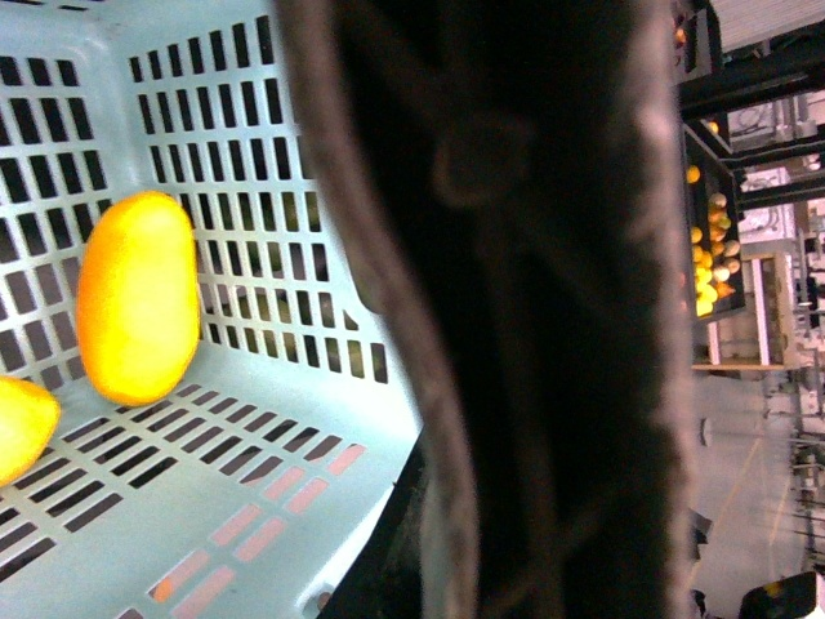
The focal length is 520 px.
At its longest, the mango measures roughly 11.6 cm.
